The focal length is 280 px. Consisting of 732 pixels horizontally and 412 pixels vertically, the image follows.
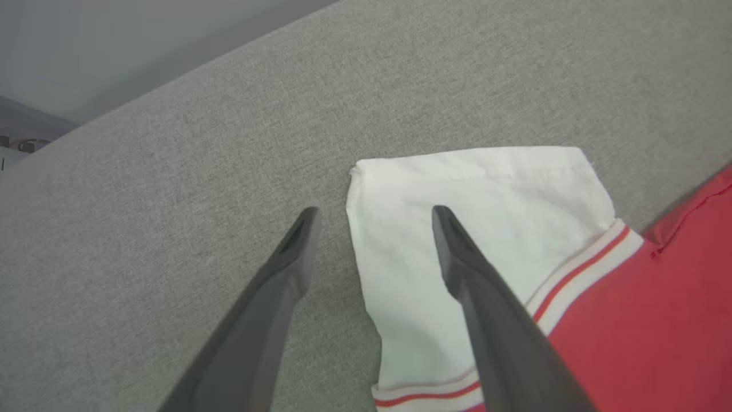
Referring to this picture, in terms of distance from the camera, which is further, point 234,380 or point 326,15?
point 326,15

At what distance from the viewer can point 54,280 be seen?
0.143 metres

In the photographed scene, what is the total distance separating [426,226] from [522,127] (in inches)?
3.06

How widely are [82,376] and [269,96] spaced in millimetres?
179

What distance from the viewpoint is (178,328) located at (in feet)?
0.453

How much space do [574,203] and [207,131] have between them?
0.673ft

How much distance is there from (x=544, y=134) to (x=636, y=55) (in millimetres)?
83

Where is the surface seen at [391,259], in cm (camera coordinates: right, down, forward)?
(1.4, 3.2, 14.2)

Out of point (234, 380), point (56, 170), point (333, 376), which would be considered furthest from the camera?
point (56, 170)

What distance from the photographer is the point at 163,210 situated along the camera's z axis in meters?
0.148

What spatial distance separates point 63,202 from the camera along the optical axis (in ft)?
0.497

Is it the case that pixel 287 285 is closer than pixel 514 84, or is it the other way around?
pixel 287 285

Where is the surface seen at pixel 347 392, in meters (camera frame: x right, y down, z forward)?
(-0.009, 0.095, 0.134)

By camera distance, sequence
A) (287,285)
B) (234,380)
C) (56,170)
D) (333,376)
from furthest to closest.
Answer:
(56,170), (333,376), (287,285), (234,380)

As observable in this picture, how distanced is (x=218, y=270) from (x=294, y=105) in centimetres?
9.8

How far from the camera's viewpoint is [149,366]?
136mm

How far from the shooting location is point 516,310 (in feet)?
0.221

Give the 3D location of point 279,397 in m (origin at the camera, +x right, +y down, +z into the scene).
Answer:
(-0.041, 0.098, 0.134)

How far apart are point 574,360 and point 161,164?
24.0 cm

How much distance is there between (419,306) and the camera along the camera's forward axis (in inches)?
5.49

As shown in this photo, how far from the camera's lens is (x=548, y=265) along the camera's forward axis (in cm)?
14.1

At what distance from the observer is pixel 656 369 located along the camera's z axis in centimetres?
13.5

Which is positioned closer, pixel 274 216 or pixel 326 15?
pixel 274 216
